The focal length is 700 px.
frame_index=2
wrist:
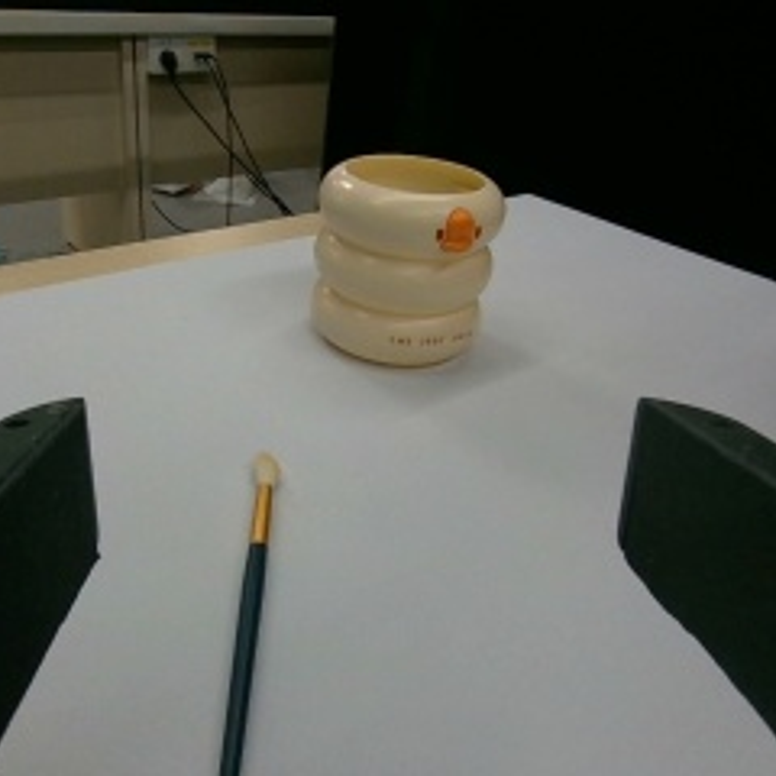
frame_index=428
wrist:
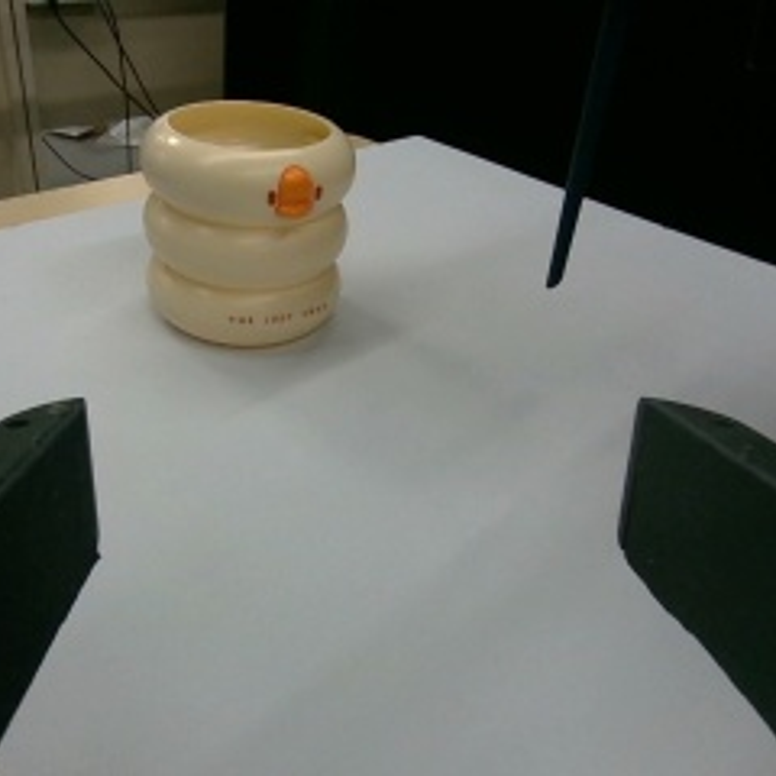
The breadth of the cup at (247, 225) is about 98 mm.
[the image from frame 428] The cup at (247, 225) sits 316 mm from the camera.
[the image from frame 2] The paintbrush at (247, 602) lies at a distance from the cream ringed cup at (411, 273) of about 200 mm.
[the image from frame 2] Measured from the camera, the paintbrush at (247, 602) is 250 mm away.
